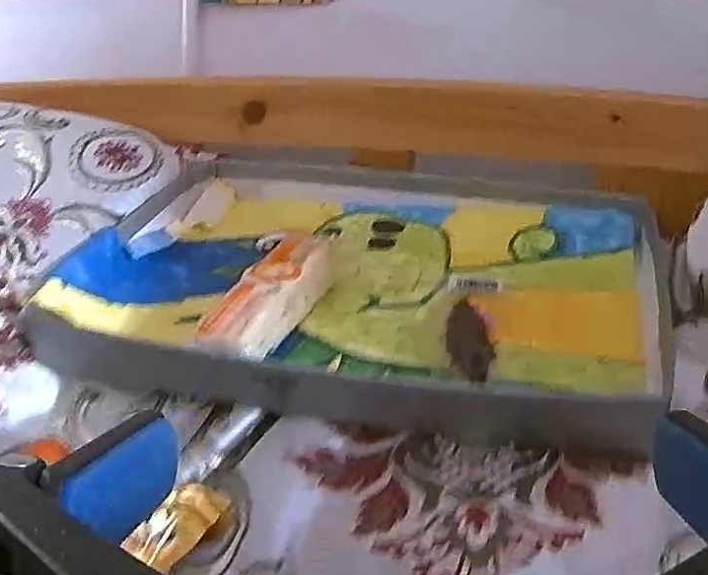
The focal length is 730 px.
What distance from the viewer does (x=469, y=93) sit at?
534mm

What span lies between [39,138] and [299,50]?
0.796 feet

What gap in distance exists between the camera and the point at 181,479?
0.34 meters

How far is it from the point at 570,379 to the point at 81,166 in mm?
368

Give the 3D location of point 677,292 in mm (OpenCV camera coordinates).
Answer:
(193, 5, 413)

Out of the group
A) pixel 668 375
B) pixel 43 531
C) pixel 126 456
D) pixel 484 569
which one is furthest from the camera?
pixel 668 375

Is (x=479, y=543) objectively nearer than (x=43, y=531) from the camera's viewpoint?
No

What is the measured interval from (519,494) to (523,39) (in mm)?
404

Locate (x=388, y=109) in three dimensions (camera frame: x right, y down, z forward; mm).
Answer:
(25, -136, 556)

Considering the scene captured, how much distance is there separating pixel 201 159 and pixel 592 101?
314 millimetres

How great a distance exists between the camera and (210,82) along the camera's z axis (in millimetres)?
589

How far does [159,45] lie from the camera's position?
66.1 centimetres

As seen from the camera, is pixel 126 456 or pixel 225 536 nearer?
pixel 126 456

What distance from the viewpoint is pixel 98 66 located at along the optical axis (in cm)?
68.7

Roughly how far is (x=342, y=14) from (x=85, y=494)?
0.58m

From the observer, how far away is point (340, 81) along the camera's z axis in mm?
563

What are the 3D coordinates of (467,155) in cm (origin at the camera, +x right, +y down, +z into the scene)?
(8.6, -10.0, 55.0)

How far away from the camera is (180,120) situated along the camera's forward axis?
0.60 m

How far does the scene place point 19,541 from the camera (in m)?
0.07

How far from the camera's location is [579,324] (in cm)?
42.1

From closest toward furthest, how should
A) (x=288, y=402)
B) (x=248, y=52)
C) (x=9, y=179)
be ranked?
(x=288, y=402) < (x=9, y=179) < (x=248, y=52)

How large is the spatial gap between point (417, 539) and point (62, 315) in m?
0.23

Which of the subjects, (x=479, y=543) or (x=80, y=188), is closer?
(x=479, y=543)
